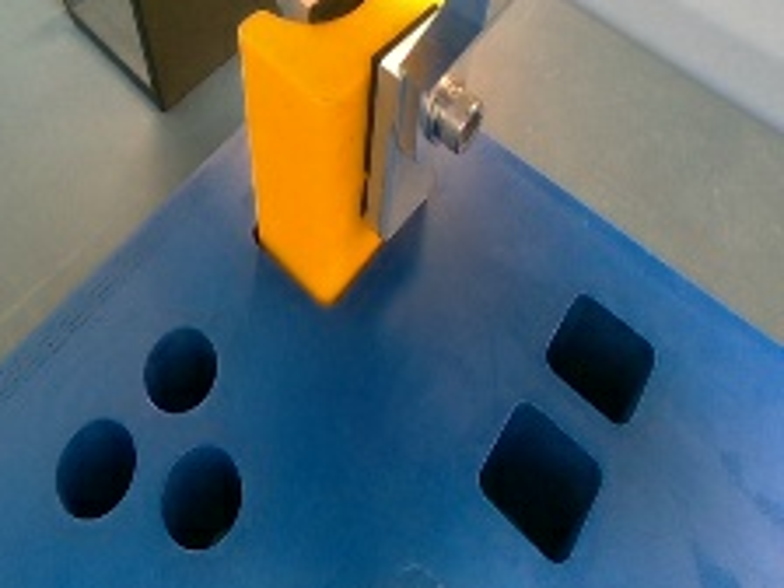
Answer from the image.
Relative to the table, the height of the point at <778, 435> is 50 millimeters.
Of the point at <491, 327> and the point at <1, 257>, the point at <491, 327> is higher.
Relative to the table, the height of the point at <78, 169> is 0 millimeters.
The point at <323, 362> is 50 millimeters above the table.
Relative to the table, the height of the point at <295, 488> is 50 millimeters.
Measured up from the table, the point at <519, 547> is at 50 millimeters.
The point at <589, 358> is 35 millimeters above the table.
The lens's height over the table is 177 millimeters.
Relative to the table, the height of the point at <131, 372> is 50 millimeters.
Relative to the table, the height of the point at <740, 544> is 50 millimeters.
